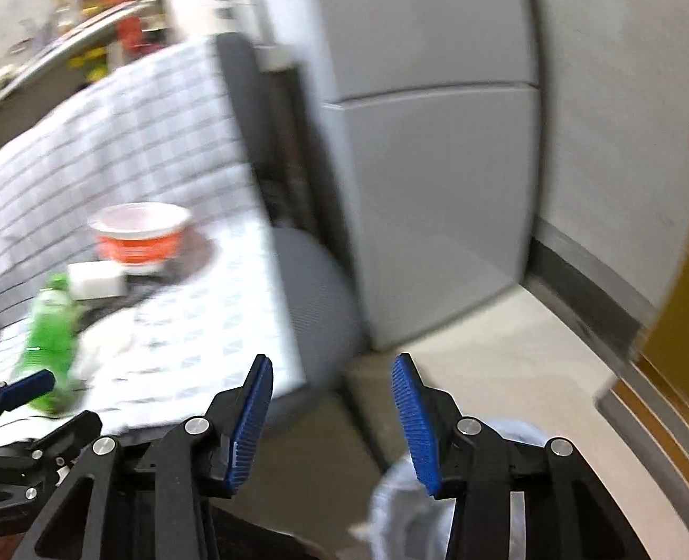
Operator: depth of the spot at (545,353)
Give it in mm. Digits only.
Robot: 722
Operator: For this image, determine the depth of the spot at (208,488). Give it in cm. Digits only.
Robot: 6.1
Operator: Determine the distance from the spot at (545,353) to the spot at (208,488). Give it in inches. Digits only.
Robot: 34.5
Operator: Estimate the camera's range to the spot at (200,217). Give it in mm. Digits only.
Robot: 492
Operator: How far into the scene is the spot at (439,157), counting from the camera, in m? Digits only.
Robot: 0.574
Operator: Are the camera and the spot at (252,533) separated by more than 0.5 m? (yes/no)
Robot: No
